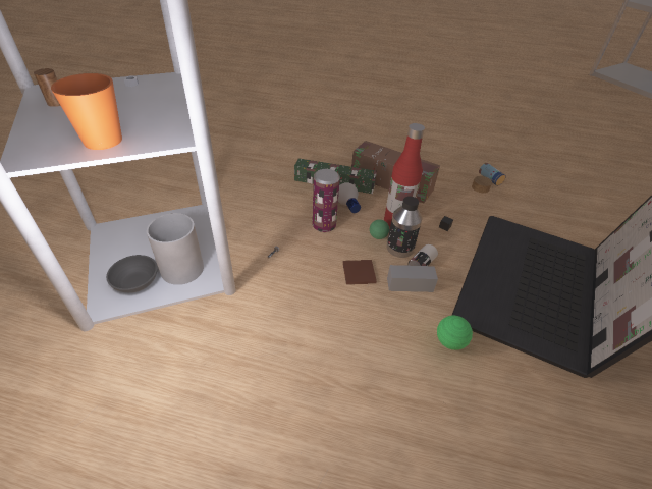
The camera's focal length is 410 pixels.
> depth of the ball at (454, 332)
Approximately 0.656 meters.
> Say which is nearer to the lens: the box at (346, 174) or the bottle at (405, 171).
The bottle.
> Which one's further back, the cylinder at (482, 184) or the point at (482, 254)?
The cylinder at (482, 184).
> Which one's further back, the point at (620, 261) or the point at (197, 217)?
The point at (197, 217).
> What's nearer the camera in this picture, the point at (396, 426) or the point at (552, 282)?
The point at (396, 426).
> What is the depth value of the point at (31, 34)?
Approximately 1.729 meters.
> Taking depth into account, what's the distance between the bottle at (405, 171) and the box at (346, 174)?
Approximately 0.202 meters.
